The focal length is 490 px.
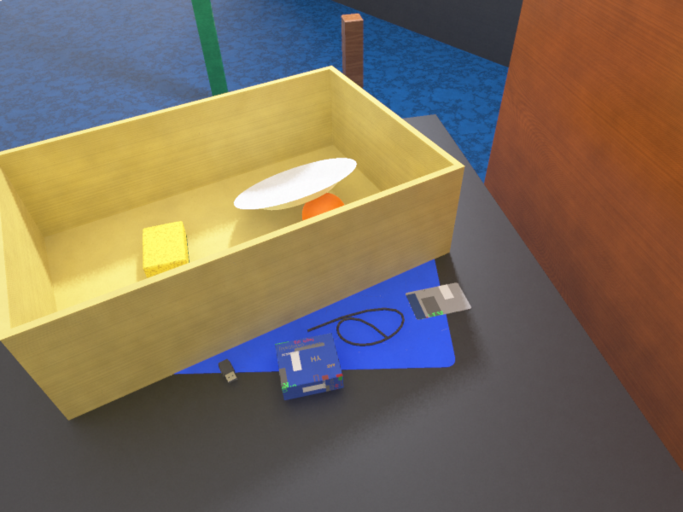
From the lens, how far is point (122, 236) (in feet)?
2.85

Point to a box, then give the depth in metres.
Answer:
[308,366], 0.636 metres

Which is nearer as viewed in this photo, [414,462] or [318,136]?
[414,462]

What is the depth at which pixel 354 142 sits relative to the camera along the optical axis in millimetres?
966

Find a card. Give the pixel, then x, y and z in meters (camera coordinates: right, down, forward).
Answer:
(437, 301), at (0.145, 0.069, 0.745)

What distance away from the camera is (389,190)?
2.190 feet

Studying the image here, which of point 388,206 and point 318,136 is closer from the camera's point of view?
point 388,206

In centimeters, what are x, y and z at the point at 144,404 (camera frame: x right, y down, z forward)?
(-25.4, 19.1, 63.7)

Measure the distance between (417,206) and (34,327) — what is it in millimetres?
490

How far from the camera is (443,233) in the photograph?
780mm

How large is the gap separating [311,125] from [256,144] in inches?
4.74

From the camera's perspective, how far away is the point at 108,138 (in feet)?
2.70

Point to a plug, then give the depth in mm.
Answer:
[227,370], 660 mm

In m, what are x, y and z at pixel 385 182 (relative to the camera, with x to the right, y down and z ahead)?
(0.081, -0.136, 0.912)

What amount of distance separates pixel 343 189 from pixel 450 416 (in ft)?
1.59

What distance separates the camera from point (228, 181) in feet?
3.21

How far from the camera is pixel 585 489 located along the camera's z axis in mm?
548

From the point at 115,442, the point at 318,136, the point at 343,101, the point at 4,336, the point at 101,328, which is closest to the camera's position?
the point at 4,336

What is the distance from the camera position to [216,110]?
886mm

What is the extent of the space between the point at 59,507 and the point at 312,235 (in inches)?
16.54
